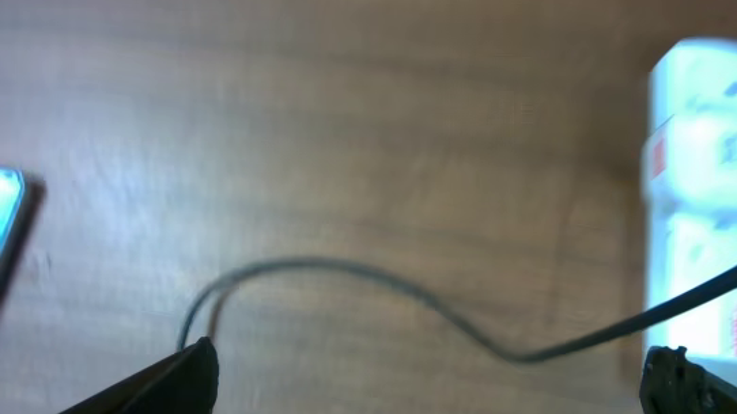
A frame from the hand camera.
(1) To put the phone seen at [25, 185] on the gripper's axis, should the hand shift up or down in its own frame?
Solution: It's down in the gripper's frame.
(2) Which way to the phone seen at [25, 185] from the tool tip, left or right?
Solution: I'd say left.
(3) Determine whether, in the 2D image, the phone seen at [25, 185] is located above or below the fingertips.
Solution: The phone seen at [25, 185] appears above the fingertips in the 2D image.
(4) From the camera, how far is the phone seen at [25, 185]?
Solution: Around 26.0 centimeters.
